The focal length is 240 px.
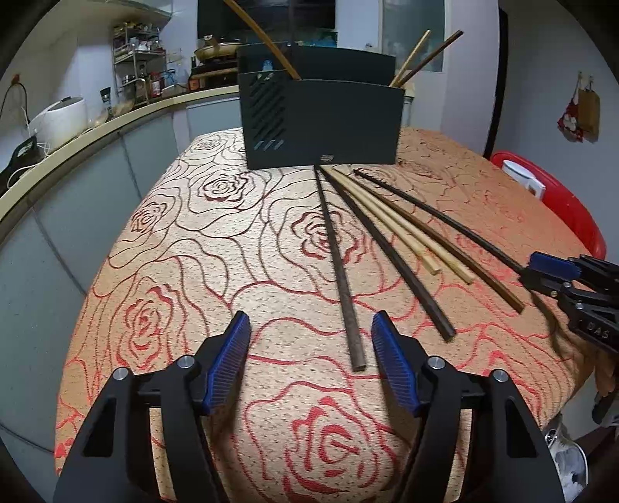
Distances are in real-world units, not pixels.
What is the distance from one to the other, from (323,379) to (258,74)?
286 mm

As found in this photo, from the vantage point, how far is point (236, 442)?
78mm

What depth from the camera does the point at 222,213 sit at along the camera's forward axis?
0.209 metres

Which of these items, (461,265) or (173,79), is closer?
(461,265)

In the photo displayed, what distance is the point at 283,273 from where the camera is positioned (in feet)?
0.509

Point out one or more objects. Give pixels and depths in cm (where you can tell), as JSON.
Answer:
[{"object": "rice cooker", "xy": [58, 120]}, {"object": "dark utensil holder", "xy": [321, 124], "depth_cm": 25.8}, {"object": "dark brown chopstick", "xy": [342, 271], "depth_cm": 15.4}, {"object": "red chair", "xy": [565, 209]}]

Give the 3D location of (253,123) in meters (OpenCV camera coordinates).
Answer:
(-0.066, -0.157, 0.245)

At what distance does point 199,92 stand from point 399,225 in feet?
3.702

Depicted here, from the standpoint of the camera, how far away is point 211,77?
3.027 feet

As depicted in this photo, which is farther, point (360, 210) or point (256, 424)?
point (360, 210)

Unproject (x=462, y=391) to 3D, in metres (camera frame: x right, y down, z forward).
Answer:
(0.053, 0.047, 0.061)

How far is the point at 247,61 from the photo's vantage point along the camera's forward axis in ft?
0.632

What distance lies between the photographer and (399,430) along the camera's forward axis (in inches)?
3.24

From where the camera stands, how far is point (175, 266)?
0.158m

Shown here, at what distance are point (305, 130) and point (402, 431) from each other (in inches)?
11.76

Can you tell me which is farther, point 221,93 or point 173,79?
point 173,79

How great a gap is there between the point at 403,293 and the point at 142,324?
0.168 m

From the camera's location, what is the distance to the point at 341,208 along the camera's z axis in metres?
0.215
